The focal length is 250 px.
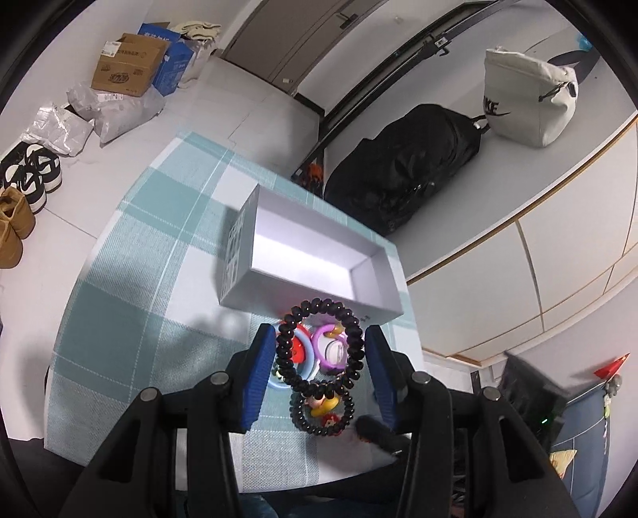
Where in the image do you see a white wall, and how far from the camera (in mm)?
(498, 187), 406 mm

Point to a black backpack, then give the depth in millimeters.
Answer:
(403, 175), 496 millimeters

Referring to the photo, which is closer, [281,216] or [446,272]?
[281,216]

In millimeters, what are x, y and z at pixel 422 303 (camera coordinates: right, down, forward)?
(297, 93, 658)

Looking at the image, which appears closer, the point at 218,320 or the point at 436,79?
the point at 218,320

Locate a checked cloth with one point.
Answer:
[132, 287]

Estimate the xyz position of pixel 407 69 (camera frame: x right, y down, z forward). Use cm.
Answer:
(34.8, -79.2, 67.0)

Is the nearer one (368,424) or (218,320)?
(368,424)

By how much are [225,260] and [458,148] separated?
0.517 metres

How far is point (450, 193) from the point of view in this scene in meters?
0.521

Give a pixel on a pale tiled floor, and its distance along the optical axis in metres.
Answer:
(235, 95), 1.298 metres

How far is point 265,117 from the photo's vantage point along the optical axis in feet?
4.492

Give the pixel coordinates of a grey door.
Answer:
(295, 36)

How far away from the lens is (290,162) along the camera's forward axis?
1.270m

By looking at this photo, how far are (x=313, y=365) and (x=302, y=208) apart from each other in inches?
6.00

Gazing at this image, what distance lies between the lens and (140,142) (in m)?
0.661

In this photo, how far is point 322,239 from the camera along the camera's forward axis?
11.22 inches

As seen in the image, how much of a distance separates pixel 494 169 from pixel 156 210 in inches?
24.77

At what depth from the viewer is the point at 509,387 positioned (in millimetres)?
146

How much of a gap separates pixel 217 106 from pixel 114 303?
1.443 m

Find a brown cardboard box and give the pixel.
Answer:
(127,66)

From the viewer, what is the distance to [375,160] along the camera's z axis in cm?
55.0

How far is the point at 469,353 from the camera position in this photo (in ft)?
3.665
